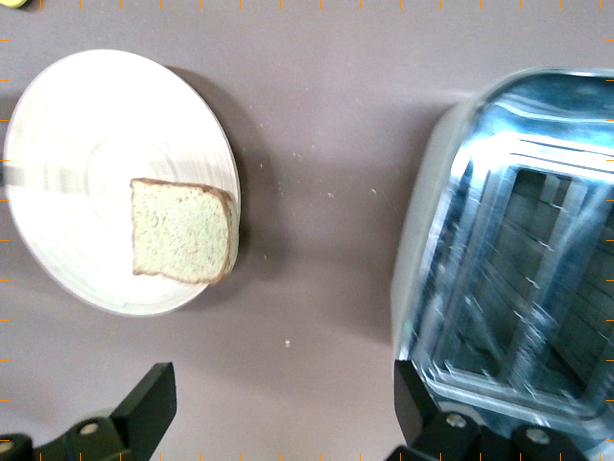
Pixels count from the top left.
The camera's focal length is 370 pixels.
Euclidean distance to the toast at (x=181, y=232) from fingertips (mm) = 301
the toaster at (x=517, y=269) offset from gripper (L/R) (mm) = 148 right
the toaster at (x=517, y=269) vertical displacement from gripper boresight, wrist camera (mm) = 26 up
